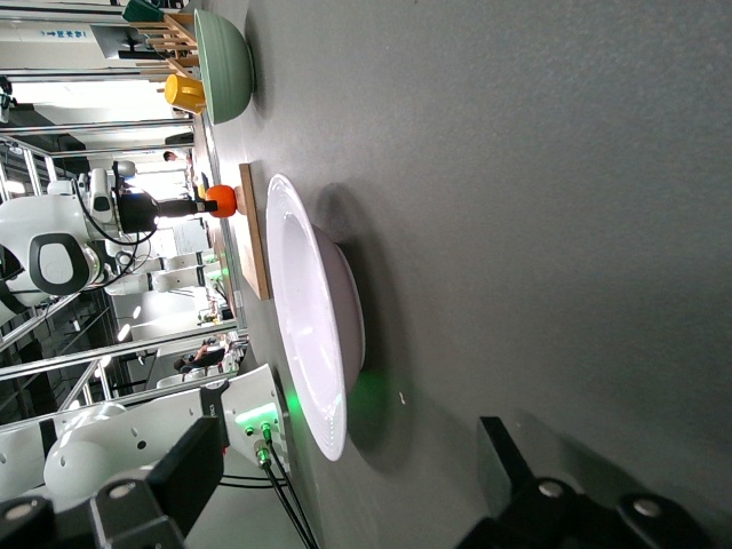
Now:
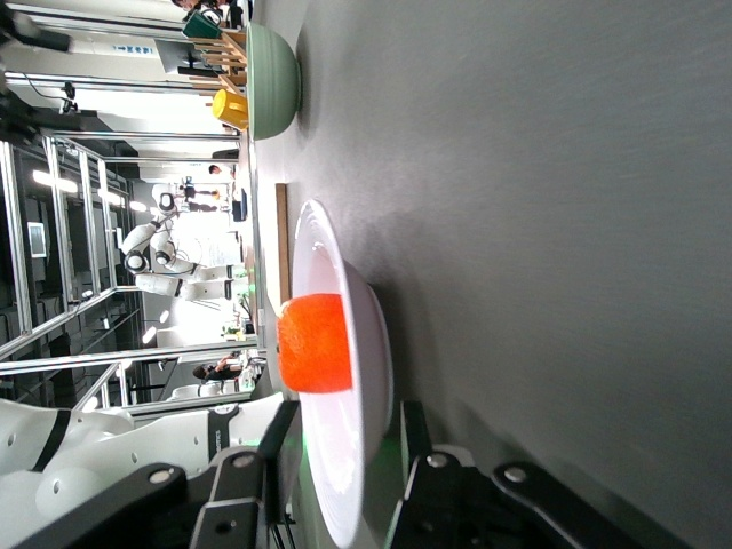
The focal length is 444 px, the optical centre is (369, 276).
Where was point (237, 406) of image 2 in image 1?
[227, 381]
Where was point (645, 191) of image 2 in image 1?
[507, 143]
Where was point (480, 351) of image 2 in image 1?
[424, 278]
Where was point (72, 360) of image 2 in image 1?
[48, 363]
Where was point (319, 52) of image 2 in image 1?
[268, 36]
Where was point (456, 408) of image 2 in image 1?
[413, 327]
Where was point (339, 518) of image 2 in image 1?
[329, 439]
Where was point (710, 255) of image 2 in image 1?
[542, 181]
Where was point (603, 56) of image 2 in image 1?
[476, 50]
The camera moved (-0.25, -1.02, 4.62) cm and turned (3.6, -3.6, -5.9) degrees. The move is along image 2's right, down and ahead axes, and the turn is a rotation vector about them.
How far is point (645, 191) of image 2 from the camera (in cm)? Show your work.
Match in image 1: (507, 143)
Lens distortion: small
With the camera's turn undone = (507, 143) rotated by (-3.6, 3.6, 5.9) degrees = (547, 187)
Parallax in x = 547 - 645 = -98 px
Pixels from centre = 547 - 369 = 178 px
Depth = (focal length * move right - pixels from centre * move ahead) / parallax = (444 * (-0.25) - 178 * 4.62) / (-98) = (-111 - 822.36) / (-98) = -933.36 / (-98) = 9.5 cm
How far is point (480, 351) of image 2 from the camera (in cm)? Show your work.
Match in image 1: (424, 278)
Lens distortion: small
With the camera's turn undone = (424, 278) rotated by (-3.6, 3.6, 5.9) degrees = (451, 313)
Parallax in y = 313 - 351 = -38 px
Pixels from centre = 313 - 276 = 37 px
Depth = (focal length * move down - pixels from centre * move ahead) / parallax = (444 * (-1.02) - 37 * 4.62) / (-38) = (-452.88 - 170.94) / (-38) = -623.82 / (-38) = 16.4 cm
